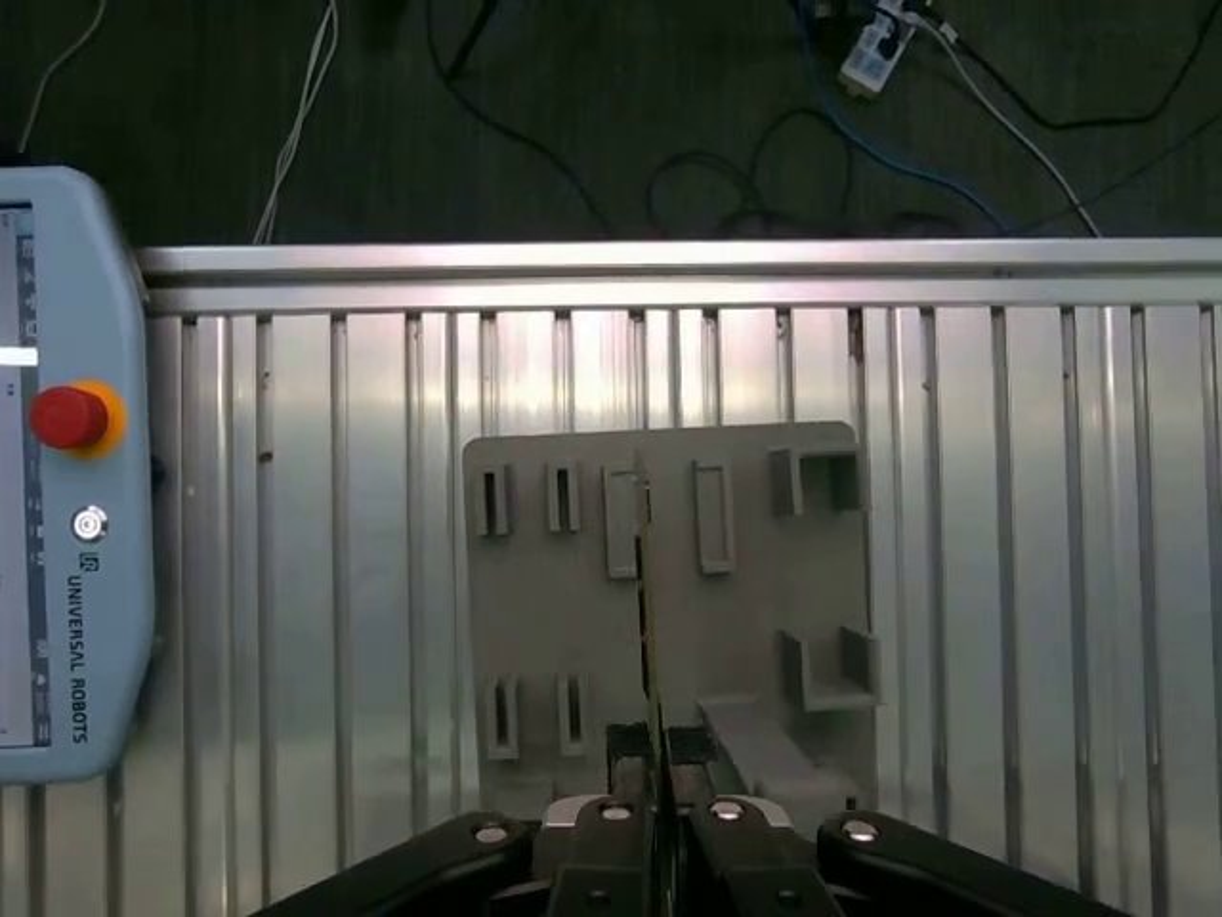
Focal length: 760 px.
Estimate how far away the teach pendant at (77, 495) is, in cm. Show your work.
True span ≈ 29.2 cm
Opposite edges: (77, 172), (77, 780)
Span in the image = 780 − 172 = 608 px
Depth = focal length × true span / span in the image = 760 × 29.2 / 608 = 36.5 cm
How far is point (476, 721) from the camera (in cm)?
39.1
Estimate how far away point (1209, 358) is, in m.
0.421
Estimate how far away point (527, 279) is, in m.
0.412
